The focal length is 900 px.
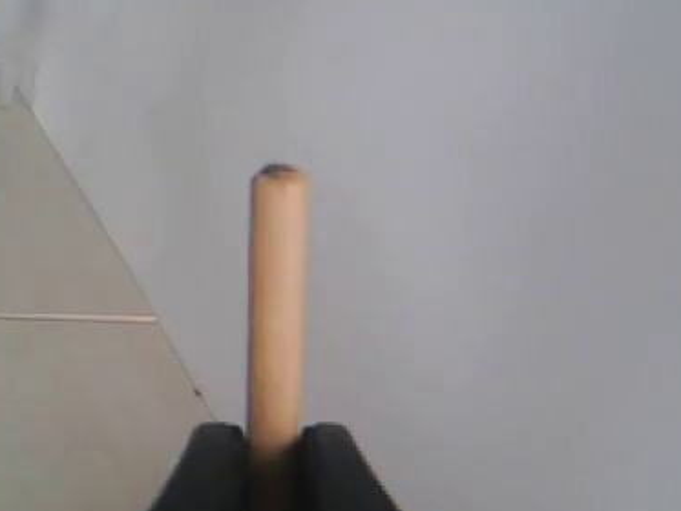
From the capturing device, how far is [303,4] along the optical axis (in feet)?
2.246

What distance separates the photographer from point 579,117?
45.5 centimetres

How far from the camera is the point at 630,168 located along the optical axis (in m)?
0.429

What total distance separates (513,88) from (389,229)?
127 mm

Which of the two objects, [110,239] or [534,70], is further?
[110,239]

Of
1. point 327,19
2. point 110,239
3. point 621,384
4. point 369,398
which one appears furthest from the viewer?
point 110,239

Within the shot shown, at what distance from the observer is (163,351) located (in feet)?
2.712

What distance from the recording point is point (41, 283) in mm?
870

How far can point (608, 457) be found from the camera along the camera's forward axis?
1.407ft

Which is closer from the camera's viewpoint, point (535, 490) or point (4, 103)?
point (535, 490)

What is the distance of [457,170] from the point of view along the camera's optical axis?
0.526m

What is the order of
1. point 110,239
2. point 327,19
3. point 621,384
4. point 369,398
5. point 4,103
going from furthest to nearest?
1. point 4,103
2. point 110,239
3. point 327,19
4. point 369,398
5. point 621,384

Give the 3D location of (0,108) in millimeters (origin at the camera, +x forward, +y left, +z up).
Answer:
(1297, 502, 218)

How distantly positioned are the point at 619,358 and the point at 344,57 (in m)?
0.305

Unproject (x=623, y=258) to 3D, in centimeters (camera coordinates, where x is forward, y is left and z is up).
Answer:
(42.9, -12.9, -0.1)

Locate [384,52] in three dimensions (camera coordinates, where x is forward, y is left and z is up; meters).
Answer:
(0.596, -0.029, 0.134)

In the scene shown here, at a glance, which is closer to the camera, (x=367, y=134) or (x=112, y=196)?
(x=367, y=134)

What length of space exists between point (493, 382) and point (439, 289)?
0.068 meters

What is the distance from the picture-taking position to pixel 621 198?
43.2 centimetres

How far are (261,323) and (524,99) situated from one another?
408 mm

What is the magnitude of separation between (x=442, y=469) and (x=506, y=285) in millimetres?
114

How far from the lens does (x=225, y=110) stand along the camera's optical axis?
78.6 centimetres

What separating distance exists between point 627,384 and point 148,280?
57.9 cm
